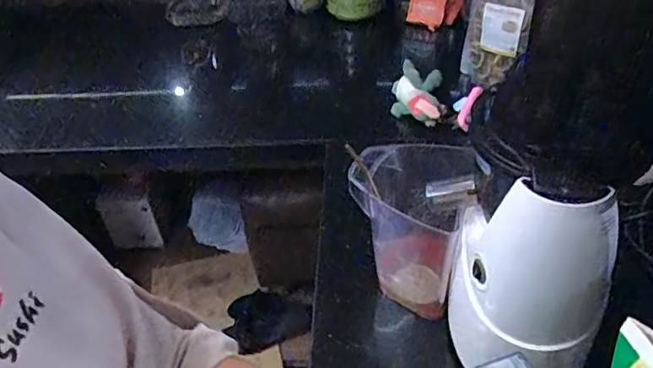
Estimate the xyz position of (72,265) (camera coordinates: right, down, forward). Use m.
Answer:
(-0.134, 0.043, 0.296)

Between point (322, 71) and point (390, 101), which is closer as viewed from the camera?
point (390, 101)

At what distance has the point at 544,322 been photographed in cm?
54.9

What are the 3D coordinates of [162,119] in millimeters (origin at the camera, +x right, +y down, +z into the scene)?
(-410, -161, 1403)

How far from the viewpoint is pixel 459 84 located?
1.04 m

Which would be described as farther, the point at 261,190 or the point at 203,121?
the point at 203,121

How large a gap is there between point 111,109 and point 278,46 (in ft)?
1.49

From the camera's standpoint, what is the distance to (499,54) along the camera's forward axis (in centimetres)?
93.5

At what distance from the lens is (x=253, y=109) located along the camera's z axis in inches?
52.38

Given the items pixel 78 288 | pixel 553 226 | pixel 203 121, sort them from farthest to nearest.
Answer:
1. pixel 203 121
2. pixel 553 226
3. pixel 78 288

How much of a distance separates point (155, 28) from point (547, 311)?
105.0cm

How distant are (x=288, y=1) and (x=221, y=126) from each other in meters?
0.36

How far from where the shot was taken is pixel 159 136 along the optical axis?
1422mm

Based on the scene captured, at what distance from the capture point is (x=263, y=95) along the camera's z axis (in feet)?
4.30

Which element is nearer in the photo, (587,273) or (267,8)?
(587,273)

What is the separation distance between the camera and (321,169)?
105.4cm

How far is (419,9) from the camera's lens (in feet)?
3.89

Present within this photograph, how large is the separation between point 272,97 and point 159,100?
0.975 ft

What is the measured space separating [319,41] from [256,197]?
0.37m

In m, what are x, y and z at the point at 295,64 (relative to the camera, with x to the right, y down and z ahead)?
(-0.069, -0.269, 1.266)

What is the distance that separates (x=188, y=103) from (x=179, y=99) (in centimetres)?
2.5

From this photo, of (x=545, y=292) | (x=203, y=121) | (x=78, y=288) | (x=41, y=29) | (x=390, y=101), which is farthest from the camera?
(x=203, y=121)

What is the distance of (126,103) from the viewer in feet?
4.55
